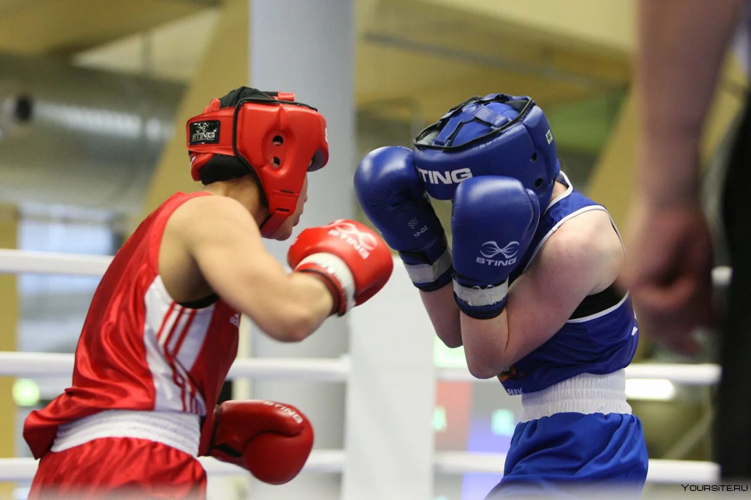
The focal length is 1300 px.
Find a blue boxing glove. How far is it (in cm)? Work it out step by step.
Pixel: (404, 214)
Opposite edges: (372, 151), (440, 286)
Apparent size = sqrt((440 - 372)^2 + (286 - 151)^2) = 151 px
Physical size ≈ 30.5 cm
Depth = focal length * physical size / apparent size = 1300 * 30.5 / 151 = 262.6 cm
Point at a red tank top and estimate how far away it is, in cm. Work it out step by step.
Pixel: (142, 343)
Opposite edges: (39, 456), (208, 194)
Apparent size = sqrt((208 - 39)^2 + (456 - 194)^2) = 312 px
Physical size ≈ 56.2 cm
Depth = focal length * physical size / apparent size = 1300 * 56.2 / 312 = 234.2 cm
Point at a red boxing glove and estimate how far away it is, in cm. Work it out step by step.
Pixel: (344, 261)
Opposite edges: (295, 239), (387, 280)
Apparent size = sqrt((387 - 295)^2 + (280 - 239)^2) = 101 px
Physical size ≈ 18.8 cm
Depth = focal length * physical size / apparent size = 1300 * 18.8 / 101 = 242.0 cm
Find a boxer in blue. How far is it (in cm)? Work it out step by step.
Pixel: (520, 286)
Opposite edges: (442, 118), (610, 484)
Apparent size = sqrt((610 - 442)^2 + (484 - 118)^2) = 403 px
Physical size ≈ 77.4 cm
Depth = focal length * physical size / apparent size = 1300 * 77.4 / 403 = 249.7 cm
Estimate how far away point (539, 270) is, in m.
2.45
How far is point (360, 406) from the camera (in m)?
3.54
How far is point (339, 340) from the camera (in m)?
3.87
